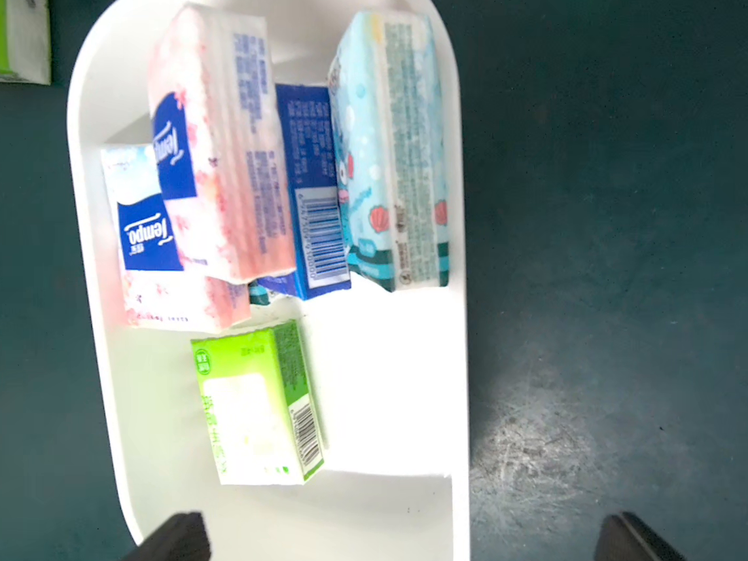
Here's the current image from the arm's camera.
**Where should a text box go to avoid covering the light green pack seen at x=250, y=366, right or left?**
Right

**Moving leftward in the image from the light green pack seen at x=250, y=366, is the gripper heading away from or toward the teal pack seen at x=385, y=72?**
Away from

